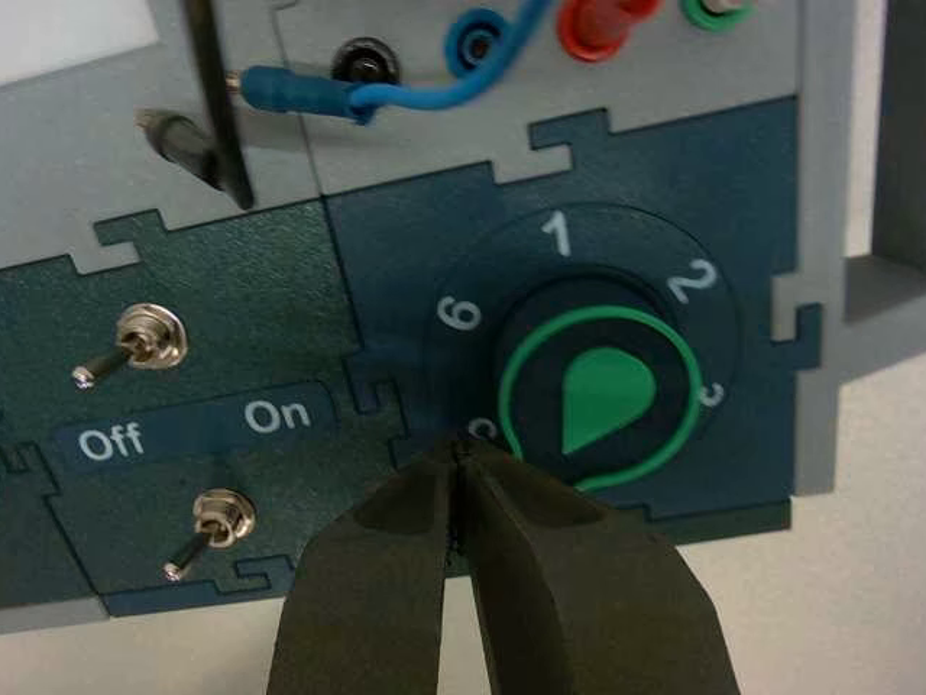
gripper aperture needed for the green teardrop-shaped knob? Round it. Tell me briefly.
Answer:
I'd put it at 2 cm.
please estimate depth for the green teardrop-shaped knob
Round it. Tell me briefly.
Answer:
It's about 13 cm away.
